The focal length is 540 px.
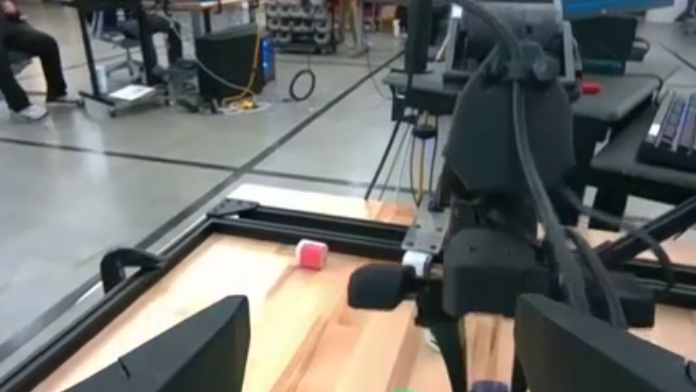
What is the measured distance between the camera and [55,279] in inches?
88.19

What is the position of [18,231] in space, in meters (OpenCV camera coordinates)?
(-1.657, 0.178, 2.627)

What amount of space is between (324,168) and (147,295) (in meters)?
2.78

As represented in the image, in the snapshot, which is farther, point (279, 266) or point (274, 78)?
point (274, 78)

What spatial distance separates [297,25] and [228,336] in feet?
18.31

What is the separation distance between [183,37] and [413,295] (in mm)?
5086

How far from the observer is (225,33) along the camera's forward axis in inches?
182.74

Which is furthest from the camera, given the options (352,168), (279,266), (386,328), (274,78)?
(274,78)

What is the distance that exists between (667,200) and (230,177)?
2745mm

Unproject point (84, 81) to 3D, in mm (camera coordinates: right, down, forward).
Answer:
(-2397, -1041, 4835)

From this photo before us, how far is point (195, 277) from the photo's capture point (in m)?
0.67

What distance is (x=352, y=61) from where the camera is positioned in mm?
5972

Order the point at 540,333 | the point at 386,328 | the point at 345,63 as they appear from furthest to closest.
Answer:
the point at 345,63 > the point at 386,328 > the point at 540,333

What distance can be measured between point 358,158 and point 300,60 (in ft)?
9.61

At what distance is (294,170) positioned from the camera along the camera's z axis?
339.8 centimetres

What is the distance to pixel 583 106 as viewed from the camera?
931mm

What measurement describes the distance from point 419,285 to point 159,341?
0.989ft

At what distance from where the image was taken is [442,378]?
1.678ft

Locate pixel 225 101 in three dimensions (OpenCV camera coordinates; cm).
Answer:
(-111.5, -85.3, 484.8)

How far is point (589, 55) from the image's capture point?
116.0 centimetres

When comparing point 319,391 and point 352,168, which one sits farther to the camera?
point 352,168

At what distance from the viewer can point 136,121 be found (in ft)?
14.38

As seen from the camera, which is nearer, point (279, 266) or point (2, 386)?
point (2, 386)
